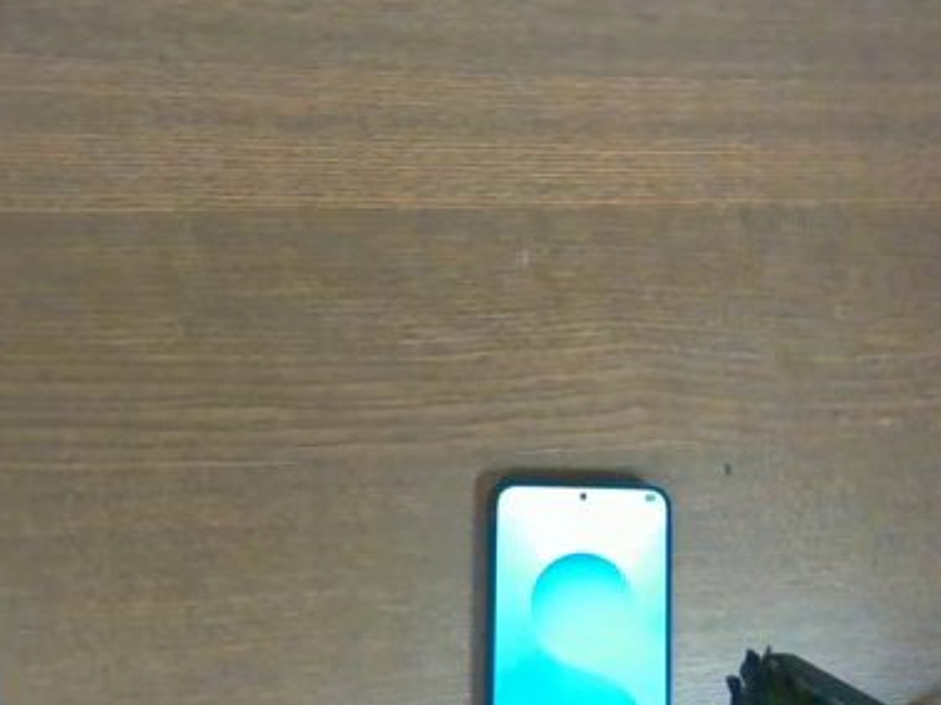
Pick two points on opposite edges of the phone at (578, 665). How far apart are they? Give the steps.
True size ≈ 7.6 cm
Edge pixels: (487, 665), (669, 665)
Size in pixels = 669 − 487 = 182 px
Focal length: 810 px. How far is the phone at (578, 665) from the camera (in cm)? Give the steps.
Depth = focal length × true size ÷ size in pixels = 810 × 7.6 ÷ 182 = 33.8 cm
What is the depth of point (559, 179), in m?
0.36
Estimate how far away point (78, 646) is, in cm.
31.1
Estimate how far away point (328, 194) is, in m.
0.34
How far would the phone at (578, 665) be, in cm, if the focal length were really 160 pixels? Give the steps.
Depth = focal length × true size ÷ size in pixels = 160 × 7.6 ÷ 182 = 6.7 cm
